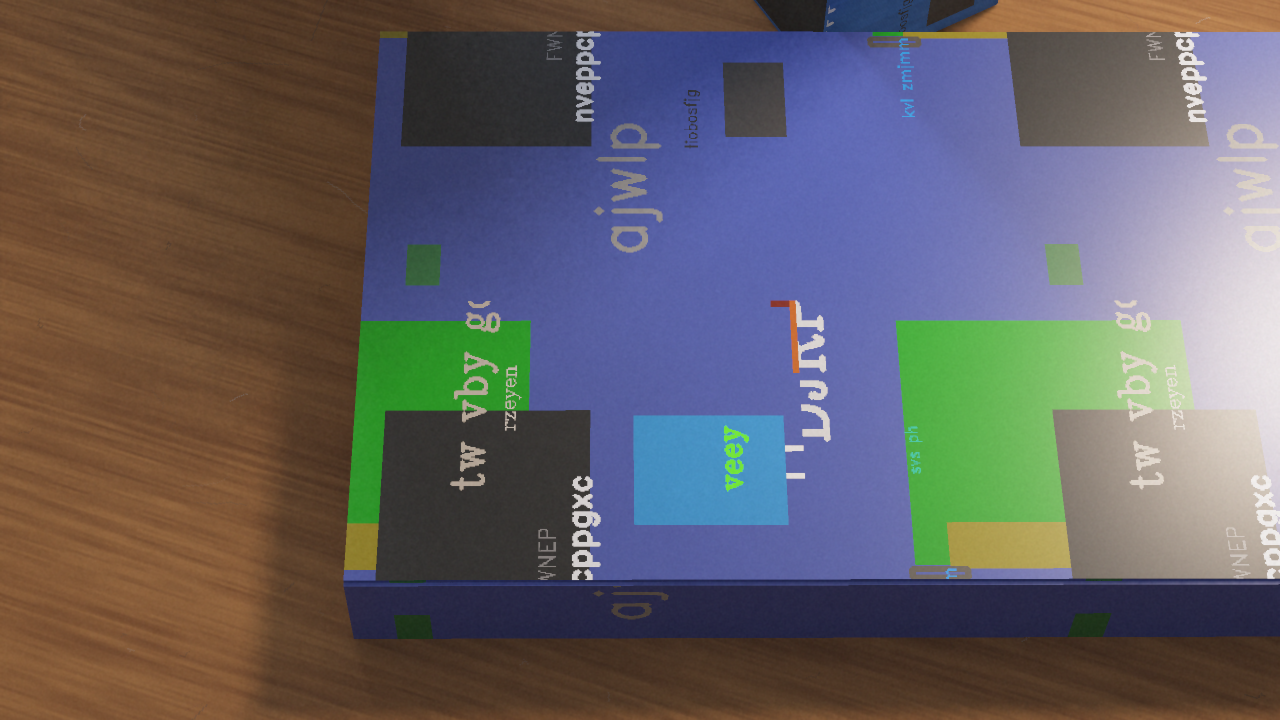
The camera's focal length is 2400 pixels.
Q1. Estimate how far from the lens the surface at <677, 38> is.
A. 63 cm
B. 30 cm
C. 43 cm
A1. A

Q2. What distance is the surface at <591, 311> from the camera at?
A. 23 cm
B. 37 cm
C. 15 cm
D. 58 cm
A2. D

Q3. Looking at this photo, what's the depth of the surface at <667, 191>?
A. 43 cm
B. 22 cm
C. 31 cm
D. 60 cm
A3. D

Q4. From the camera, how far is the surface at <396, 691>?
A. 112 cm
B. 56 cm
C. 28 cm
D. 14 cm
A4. B

